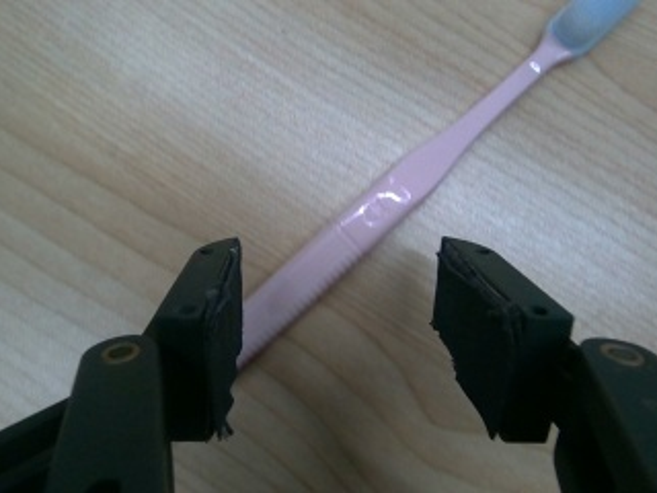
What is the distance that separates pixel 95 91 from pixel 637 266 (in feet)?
0.526

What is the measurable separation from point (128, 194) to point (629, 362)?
0.123m

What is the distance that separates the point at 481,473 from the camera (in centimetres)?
12.4

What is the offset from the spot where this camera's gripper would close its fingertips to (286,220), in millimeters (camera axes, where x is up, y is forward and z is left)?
(14, 14, 14)

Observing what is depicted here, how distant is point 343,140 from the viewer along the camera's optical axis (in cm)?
12.6

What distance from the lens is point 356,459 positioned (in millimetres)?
125

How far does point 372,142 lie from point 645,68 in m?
0.075

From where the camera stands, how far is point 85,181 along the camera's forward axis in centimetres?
12.8

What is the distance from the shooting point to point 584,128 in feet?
0.407

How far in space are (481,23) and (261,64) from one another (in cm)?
6.2

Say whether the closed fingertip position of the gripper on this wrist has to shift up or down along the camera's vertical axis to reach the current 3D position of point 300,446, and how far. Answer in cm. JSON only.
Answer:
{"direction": "down", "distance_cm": 5.0}

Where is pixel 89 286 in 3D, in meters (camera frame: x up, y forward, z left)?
(-0.012, 0.128, 0.071)

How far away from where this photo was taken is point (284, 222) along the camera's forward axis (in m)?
0.126

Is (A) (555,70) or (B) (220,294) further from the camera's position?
(A) (555,70)

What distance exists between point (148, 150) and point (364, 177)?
2.49 inches

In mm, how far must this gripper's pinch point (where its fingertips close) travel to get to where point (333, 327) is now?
21

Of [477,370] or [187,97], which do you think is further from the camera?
[187,97]

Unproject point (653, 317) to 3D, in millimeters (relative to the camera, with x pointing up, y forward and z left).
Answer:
(-19, 123, -86)

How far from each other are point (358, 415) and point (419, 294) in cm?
3.8

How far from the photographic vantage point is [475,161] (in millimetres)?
125

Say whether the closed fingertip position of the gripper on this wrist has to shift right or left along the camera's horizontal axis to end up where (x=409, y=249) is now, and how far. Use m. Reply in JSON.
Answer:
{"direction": "right", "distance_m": 0.020}

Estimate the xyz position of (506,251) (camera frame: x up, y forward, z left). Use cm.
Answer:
(-0.1, 12.4, -4.8)

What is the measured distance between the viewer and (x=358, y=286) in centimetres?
12.5

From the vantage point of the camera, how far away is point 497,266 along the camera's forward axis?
8.5 cm

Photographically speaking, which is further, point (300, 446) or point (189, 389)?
point (300, 446)
